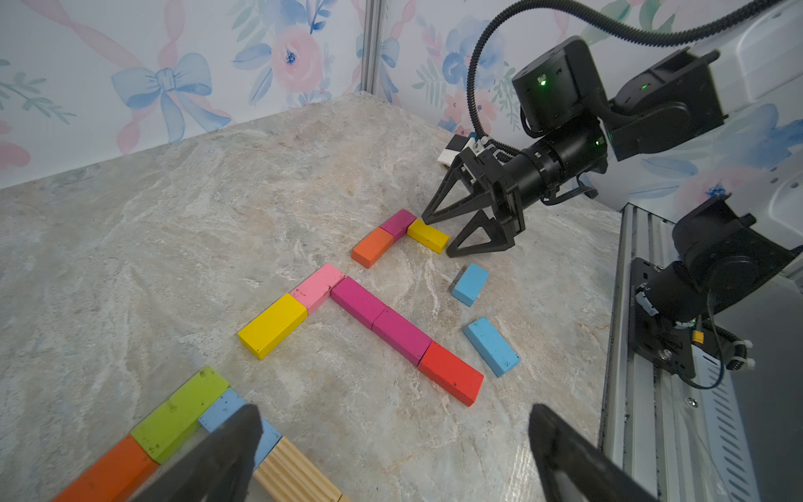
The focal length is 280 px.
Relative to the jaws, the side-to-side position of the blue block at (x=481, y=331) is 96 millimetres to the right.
For alignment with the wood block at (x=124, y=467), the direction of travel is left.
The side-to-side move that centers the gripper on the yellow block at (x=263, y=333) is 127 millimetres to the left.
From the hand camera's perspective, the wood block at (x=124, y=467) is offset from the gripper centerline by 121 millimetres down.
The forward offset of the wood block at (x=124, y=467) from the gripper's fingertips along the gripper's axis is 48 millimetres.
